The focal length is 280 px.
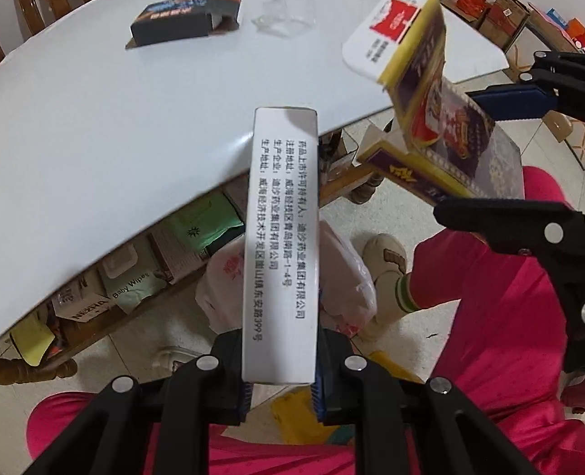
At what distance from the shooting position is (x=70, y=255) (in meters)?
0.12

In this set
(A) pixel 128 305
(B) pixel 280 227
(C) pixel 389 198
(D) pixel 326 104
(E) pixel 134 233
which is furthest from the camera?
(C) pixel 389 198

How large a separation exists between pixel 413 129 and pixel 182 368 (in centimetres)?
9.9

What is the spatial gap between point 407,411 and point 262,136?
0.295 feet

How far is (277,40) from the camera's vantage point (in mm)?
187

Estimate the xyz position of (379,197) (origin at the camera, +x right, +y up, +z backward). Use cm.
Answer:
(24.3, 11.2, -74.6)

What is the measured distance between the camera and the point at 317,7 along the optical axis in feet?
0.71

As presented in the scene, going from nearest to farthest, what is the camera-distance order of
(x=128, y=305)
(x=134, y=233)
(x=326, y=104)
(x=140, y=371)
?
(x=134, y=233), (x=326, y=104), (x=128, y=305), (x=140, y=371)

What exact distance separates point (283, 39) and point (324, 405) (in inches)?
9.59

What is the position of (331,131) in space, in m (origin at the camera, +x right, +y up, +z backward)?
(0.025, 0.067, -0.166)

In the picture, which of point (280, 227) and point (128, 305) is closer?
point (280, 227)

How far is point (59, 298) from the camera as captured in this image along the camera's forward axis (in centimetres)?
31.8

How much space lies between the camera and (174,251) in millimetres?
445

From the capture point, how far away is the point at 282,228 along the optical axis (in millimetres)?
73

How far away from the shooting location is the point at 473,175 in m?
0.09

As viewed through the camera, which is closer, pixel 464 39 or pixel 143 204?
pixel 143 204

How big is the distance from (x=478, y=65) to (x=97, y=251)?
1.309 ft

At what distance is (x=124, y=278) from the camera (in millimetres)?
373

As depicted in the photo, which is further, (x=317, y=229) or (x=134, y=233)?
(x=134, y=233)

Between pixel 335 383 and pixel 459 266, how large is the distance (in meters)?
0.36

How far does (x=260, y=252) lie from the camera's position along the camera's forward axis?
0.234 feet

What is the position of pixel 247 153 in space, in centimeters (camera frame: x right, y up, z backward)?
(-2.5, 4.7, -15.0)

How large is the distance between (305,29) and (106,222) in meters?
0.22
